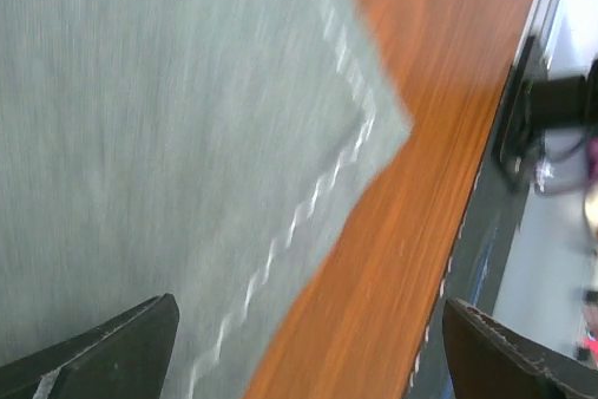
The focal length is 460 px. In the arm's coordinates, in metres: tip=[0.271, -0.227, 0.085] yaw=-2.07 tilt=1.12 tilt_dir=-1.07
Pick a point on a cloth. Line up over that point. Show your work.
Cloth: at (177, 115)
Where the gripper would land: (191, 291)
Error right in the picture ≈ -0.008 m
Error up in the picture ≈ 0.072 m
Picture right, in the arm's axes = (cos(yaw), sin(yaw)) = (cos(-2.07), sin(-2.07)) = (-0.479, -0.878)
Picture up, in the arm's axes = (-sin(yaw), cos(yaw)) = (0.878, -0.479)
Move = error right · picture right + error up · picture up = -0.008 · (-0.479, -0.878) + 0.072 · (0.878, -0.479) = (0.067, -0.027) m
Target = tip + move = (0.271, -0.227) + (0.067, -0.027) = (0.338, -0.254) m
Distance to move = √(0.067² + (-0.027)²) = 0.072 m
Lined up already (within 0.02 m)? 0.072 ≥ 0.02, so no
